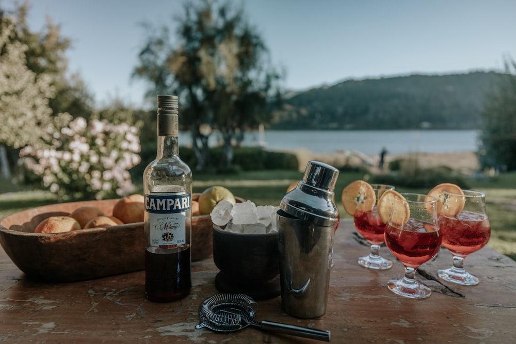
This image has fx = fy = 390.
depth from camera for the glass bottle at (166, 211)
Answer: 54.2 cm
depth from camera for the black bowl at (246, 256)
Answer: 56.1 cm
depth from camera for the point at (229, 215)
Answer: 59.2 cm
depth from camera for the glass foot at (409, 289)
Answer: 62.2 cm
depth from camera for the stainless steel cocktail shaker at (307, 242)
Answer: 51.3 cm
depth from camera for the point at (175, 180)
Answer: 56.6 cm
